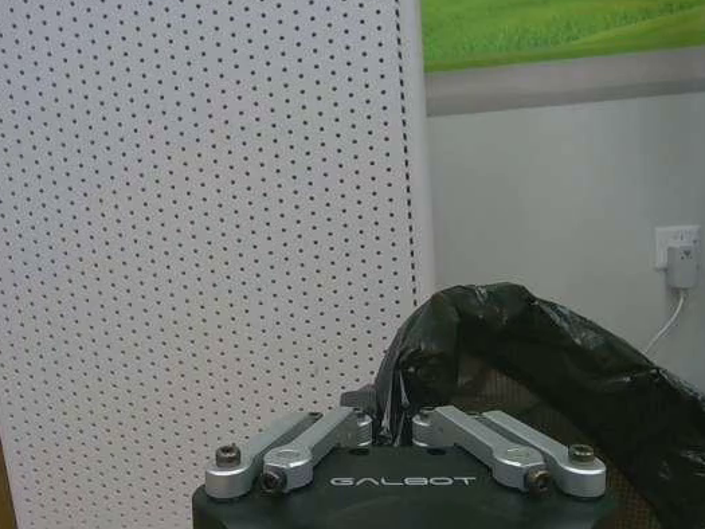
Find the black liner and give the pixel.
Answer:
[559, 355]

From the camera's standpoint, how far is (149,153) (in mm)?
583

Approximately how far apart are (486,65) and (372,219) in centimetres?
62.0

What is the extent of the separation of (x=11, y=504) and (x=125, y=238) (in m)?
0.42

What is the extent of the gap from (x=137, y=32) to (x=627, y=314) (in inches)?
39.54

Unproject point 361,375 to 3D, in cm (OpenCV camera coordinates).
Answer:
(1.1, 12.6, 59.6)

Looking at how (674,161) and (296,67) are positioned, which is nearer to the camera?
(296,67)

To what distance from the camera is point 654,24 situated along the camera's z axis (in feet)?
3.27

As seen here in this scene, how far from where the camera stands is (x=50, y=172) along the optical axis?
0.60 metres

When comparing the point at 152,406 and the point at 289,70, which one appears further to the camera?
the point at 152,406

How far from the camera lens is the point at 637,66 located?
1009 millimetres

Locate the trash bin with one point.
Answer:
(599, 420)

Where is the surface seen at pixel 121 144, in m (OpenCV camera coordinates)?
(-0.254, -0.131, 0.585)

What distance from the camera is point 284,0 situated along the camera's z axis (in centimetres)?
54.9

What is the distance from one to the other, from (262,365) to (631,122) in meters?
0.86

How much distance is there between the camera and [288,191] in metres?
0.58

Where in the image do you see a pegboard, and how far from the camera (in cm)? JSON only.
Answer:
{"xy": [184, 219], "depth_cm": 59.0}

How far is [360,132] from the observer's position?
561mm

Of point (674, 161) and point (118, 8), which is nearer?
point (118, 8)

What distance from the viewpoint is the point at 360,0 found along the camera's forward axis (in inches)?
21.39
